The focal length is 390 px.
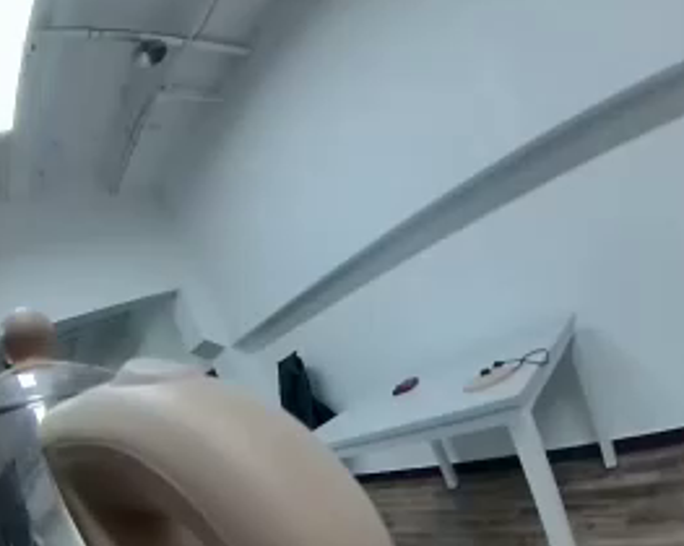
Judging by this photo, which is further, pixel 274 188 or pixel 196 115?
pixel 196 115

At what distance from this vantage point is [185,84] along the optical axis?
246.7 cm

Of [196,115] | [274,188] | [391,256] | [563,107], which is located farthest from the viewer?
[196,115]

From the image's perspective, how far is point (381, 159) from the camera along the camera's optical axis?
1.947 metres

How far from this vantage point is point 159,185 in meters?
3.279

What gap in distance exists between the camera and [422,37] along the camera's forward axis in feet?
5.625

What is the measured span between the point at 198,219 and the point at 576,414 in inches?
111.74

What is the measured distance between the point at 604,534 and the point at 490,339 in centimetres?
103.7

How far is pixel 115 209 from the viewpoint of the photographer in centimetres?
299.2

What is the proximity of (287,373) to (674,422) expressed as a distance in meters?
2.215

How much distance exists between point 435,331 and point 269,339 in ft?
4.605

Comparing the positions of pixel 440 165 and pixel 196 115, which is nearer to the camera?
pixel 440 165

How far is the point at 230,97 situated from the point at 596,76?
2087 mm

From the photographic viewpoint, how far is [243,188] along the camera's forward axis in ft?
8.615

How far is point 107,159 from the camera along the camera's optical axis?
113.72 inches

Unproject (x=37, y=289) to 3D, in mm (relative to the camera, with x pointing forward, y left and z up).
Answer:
(2365, 2085, -9)

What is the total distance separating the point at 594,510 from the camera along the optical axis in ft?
3.935

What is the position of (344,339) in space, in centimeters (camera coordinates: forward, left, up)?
(247.9, -1.6, -41.7)

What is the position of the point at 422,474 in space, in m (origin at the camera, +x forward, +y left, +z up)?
(2.308, -0.539, -1.306)

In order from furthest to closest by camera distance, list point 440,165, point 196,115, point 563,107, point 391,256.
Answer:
point 196,115, point 391,256, point 440,165, point 563,107

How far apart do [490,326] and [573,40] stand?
4.212 ft

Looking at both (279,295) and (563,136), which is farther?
(279,295)

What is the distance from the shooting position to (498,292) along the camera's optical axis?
1.816 m
